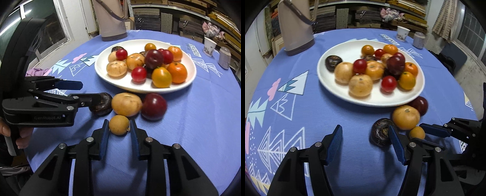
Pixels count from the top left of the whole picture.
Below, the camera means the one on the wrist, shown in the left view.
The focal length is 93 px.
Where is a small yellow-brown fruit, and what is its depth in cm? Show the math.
Position in the image: (119, 125)
Edges: (119, 114), (119, 135)
Size in pixels = 135 - 114 = 21 px
Real size ≈ 2.8 cm
Depth = focal length * real size / size in pixels = 93 * 2.8 / 21 = 12.4 cm
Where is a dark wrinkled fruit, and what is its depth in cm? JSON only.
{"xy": [104, 105], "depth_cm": 14.7}
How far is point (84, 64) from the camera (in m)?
0.303
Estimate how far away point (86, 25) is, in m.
1.107
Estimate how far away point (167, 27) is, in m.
0.874
